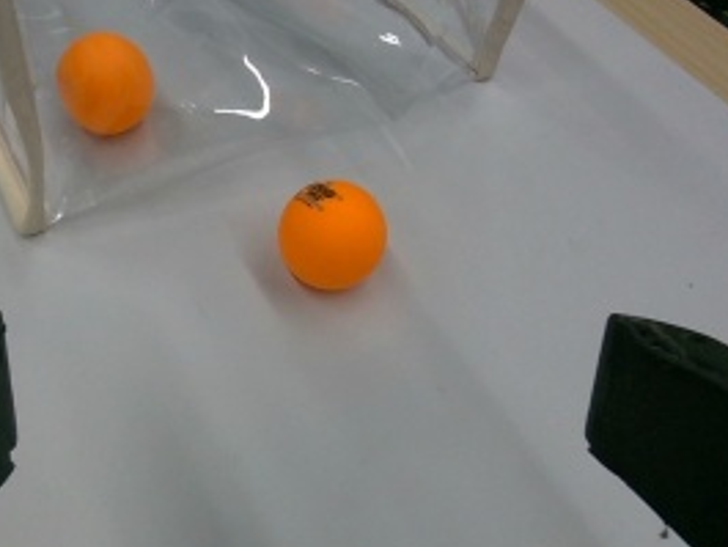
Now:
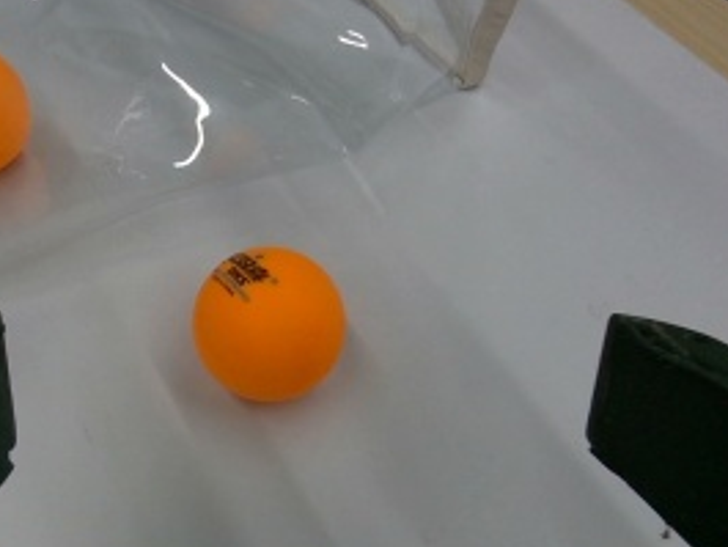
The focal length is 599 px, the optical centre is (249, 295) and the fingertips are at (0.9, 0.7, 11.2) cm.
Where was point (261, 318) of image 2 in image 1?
[330, 224]
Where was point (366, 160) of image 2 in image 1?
[400, 130]
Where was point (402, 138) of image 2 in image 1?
[428, 115]
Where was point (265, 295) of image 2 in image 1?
[333, 207]
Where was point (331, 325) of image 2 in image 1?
[377, 232]
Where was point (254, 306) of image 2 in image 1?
[325, 215]
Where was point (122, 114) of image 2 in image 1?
[217, 89]
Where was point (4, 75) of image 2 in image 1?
[136, 60]
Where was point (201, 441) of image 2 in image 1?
[280, 317]
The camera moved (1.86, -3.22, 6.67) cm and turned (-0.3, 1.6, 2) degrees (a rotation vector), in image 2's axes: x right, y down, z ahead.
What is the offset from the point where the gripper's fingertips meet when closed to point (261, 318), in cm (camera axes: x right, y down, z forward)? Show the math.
Match in image 1: (330, 224)
Lens distortion: small
Without the rotation = (330, 224) rotated by (0.3, -1.6, -2) degrees = (311, 219)
Disparity in y = 219 - 318 = -99 px
Pixels from centre = 219 - 295 = -76 px
Depth = (focal length * move down - pixels from centre * move ahead) / disparity = (599 * (-3.22) - (-76) * 6.67) / (-99) = (-1928.78 - (-506.92)) / (-99) = -1421.86 / (-99) = 14.4 cm
Right of the camera = (x - centre x) * depth / focal length = (261 - 249) * 14.4 / 599 = 0.3 cm
Down from the camera = (y - centre y) * depth / focal length = (318 - 295) * 14.4 / 599 = 0.6 cm
From the fingertips = (right, down, depth) - fingertips = (0.3, 0.6, 14.4) - (0.9, 0.7, 11.2) = (-0.6, -0.1, 3.2) cm
Between the fingers? no
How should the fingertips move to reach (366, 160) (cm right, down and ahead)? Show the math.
Match in image 1: (400, 130)
Lens distortion: small
Without the rotation = (400, 130) rotated by (0.3, -1.6, -2) degrees = (377, 123)
Disparity in y = 123 - 160 = -37 px
Pixels from centre = 123 - 295 = -172 px
Depth = (focal length * move down - pixels from centre * move ahead) / disparity = (599 * (-3.22) - (-172) * 6.67) / (-37) = (-1928.78 - (-1147.24)) / (-37) = -781.54 / (-37) = 21.1 cm
Right of the camera = (x - centre x) * depth / focal length = (366 - 249) * 21.1 / 599 = 4.1 cm
Down from the camera = (y - centre y) * depth / focal length = (160 - 295) * 21.1 / 599 = -4.8 cm
From the fingertips = (right, down, depth) - fingertips = (4.1, -4.8, 21.1) - (0.9, 0.7, 11.2) = (3.2, -5.5, 9.9) cm
Between the fingers? no
